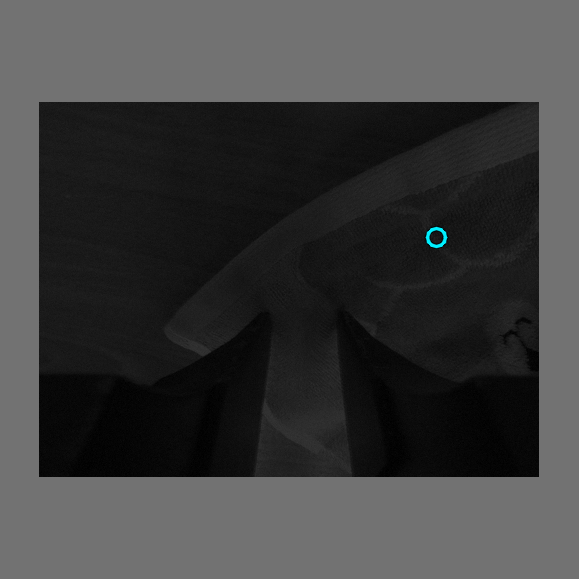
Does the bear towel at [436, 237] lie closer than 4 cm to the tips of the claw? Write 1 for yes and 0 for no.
0
